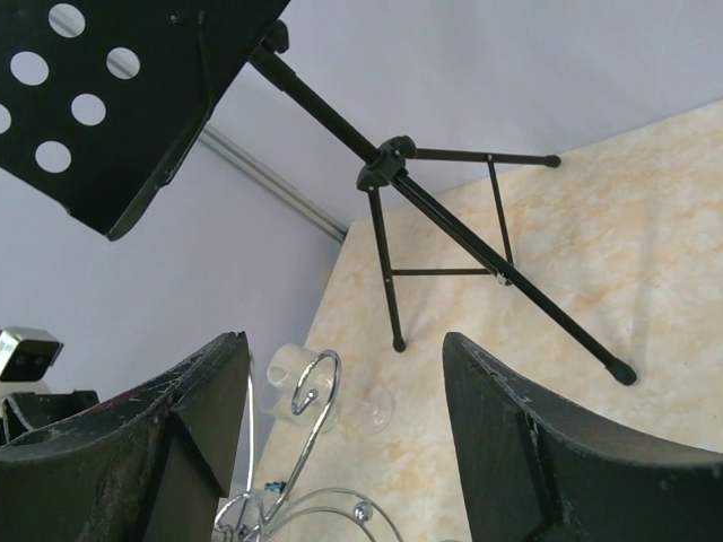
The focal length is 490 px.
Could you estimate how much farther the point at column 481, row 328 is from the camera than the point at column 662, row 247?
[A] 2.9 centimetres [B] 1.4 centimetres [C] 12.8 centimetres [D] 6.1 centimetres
[C]
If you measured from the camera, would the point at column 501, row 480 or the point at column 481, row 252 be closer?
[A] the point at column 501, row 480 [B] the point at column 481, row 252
[A]
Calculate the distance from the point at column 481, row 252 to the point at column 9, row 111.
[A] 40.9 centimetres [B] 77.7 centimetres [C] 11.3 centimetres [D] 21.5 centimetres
[A]
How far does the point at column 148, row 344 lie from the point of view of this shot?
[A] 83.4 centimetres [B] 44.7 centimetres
[A]
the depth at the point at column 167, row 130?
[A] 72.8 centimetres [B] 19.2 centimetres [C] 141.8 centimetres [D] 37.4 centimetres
[D]
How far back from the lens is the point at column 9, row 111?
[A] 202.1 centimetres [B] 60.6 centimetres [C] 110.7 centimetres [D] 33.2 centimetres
[D]
